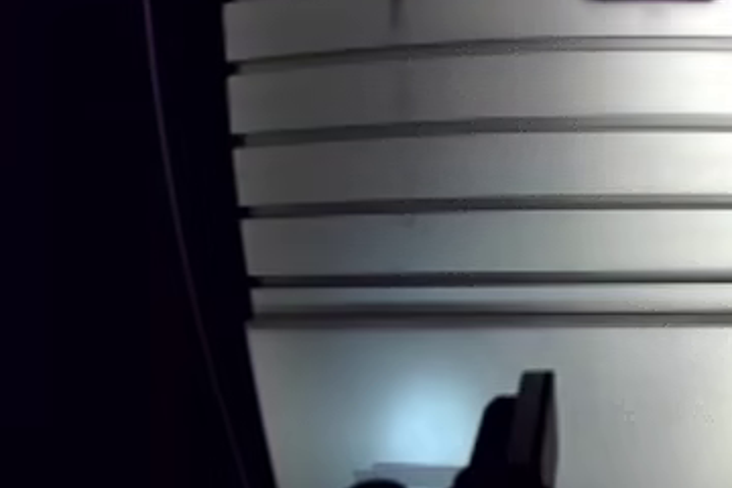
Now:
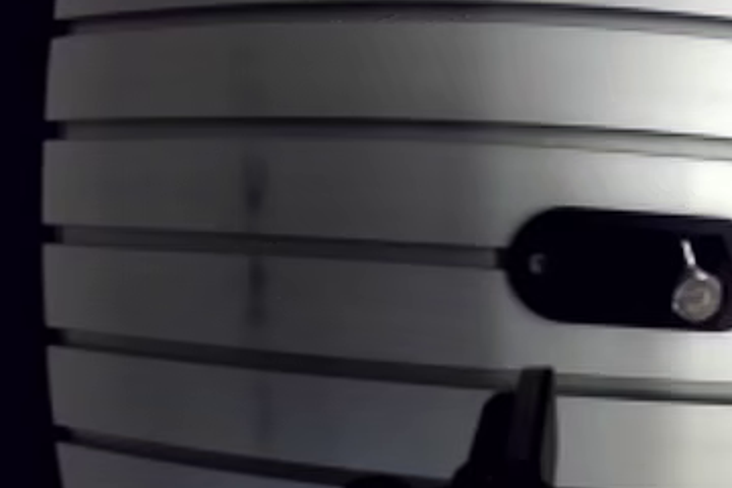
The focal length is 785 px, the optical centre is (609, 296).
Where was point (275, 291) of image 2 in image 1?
[409, 4]
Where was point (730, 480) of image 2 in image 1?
[728, 105]
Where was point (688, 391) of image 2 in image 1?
[693, 45]
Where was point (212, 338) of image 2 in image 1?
[362, 43]
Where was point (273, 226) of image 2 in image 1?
out of view
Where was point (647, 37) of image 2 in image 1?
out of view
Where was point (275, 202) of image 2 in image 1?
out of view
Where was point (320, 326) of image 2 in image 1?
[442, 22]
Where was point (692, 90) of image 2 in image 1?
out of view
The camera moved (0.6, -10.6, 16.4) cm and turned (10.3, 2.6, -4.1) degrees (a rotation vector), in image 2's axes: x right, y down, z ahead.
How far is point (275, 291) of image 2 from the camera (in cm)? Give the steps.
Same point in image 1: (409, 4)
Lens distortion: too large to triangulate
Depth ≈ 31.0 cm
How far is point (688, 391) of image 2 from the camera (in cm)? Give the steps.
Same point in image 1: (693, 45)
Lens distortion: too large to triangulate
Depth ≈ 32.6 cm
